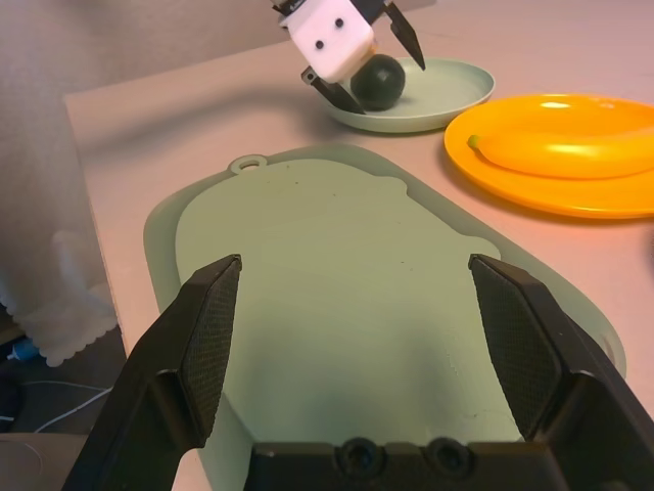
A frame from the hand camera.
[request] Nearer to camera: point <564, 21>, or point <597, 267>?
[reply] point <597, 267>
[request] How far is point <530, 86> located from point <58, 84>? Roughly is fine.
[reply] 796 mm
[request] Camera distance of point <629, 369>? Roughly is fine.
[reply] 187 mm
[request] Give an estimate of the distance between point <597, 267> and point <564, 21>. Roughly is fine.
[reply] 529 mm
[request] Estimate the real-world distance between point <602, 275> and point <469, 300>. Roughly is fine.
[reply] 80 mm
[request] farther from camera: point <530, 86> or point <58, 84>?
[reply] point <58, 84>
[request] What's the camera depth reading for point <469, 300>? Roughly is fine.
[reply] 229 mm
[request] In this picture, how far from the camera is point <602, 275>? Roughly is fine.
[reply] 231 mm
